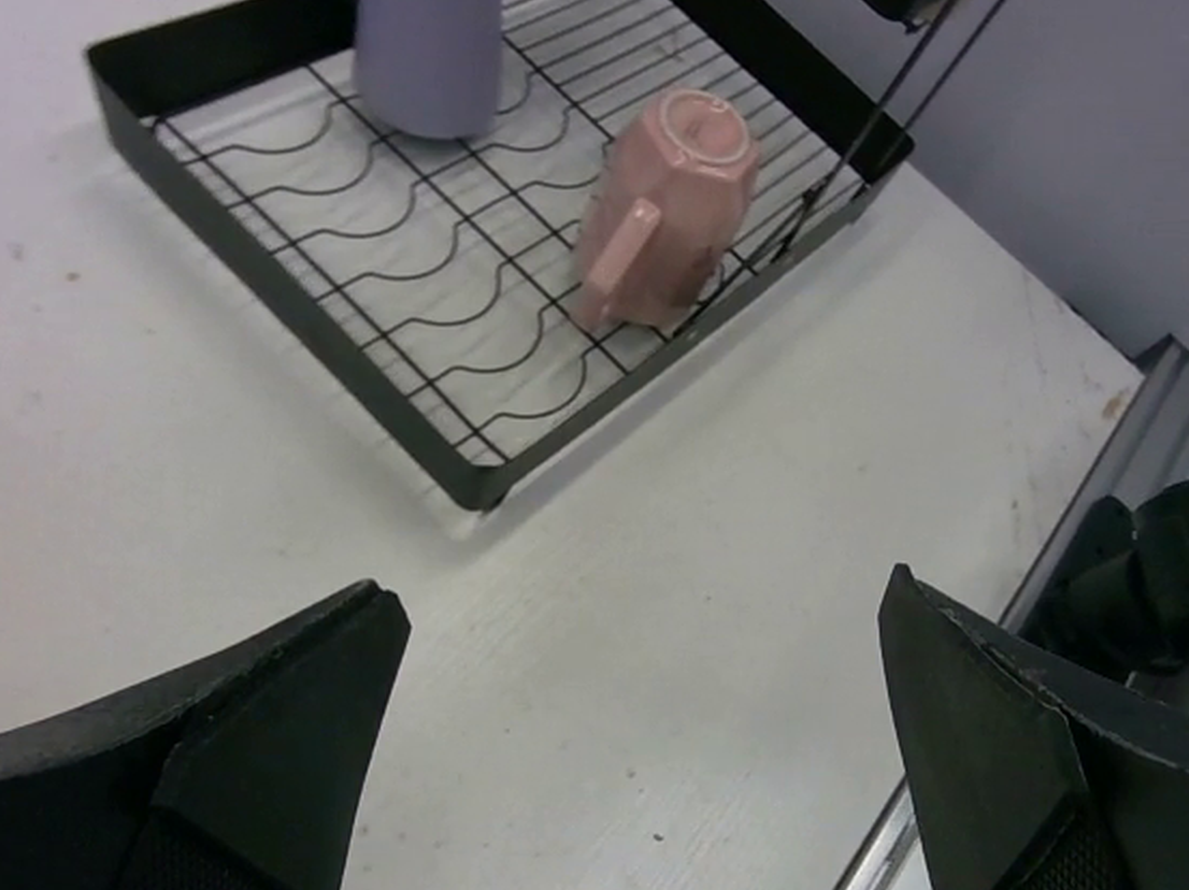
Operator: Does the photo show a pale pink mug? (Y/N)
Robot: Y
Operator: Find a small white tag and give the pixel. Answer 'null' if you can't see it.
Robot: null
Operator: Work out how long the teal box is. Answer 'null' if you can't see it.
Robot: null
